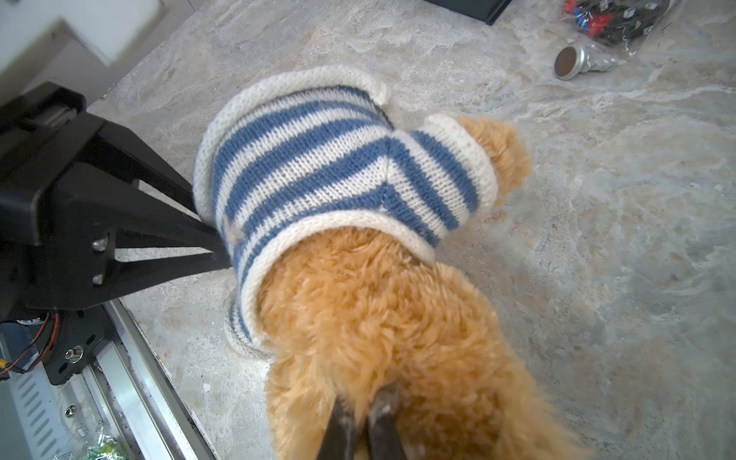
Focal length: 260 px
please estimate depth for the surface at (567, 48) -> 0.256 m
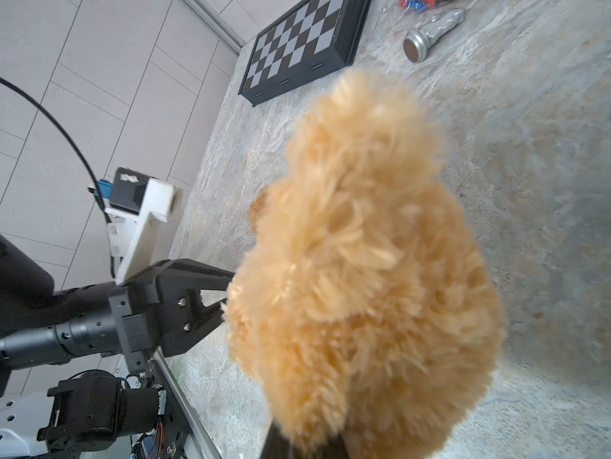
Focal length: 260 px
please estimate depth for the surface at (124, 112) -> 0.604 m
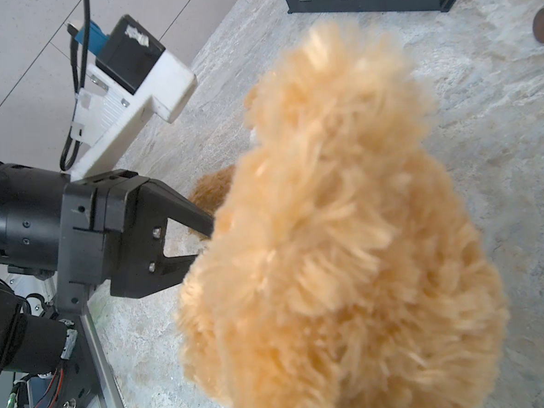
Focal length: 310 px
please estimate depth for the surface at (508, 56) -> 0.276 m
